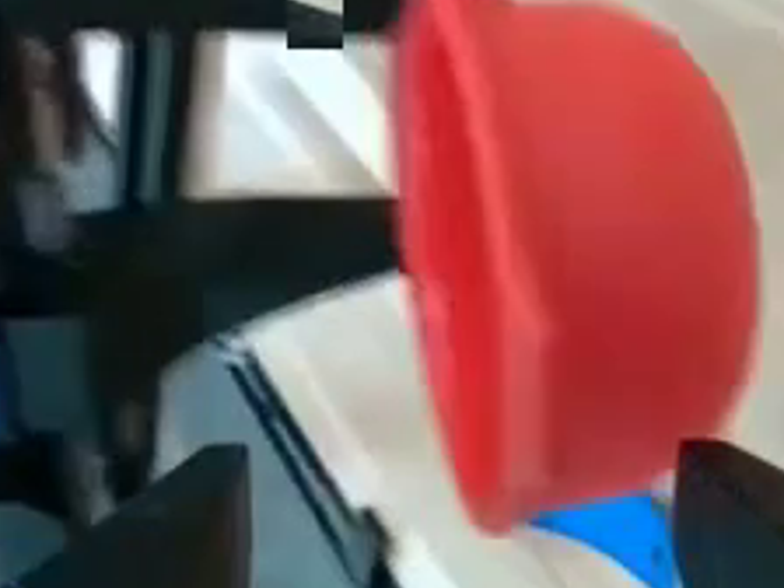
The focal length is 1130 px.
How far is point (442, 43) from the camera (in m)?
0.122
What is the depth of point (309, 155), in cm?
56.3
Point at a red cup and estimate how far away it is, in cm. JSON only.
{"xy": [572, 166], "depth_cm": 10.5}
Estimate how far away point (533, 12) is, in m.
0.118
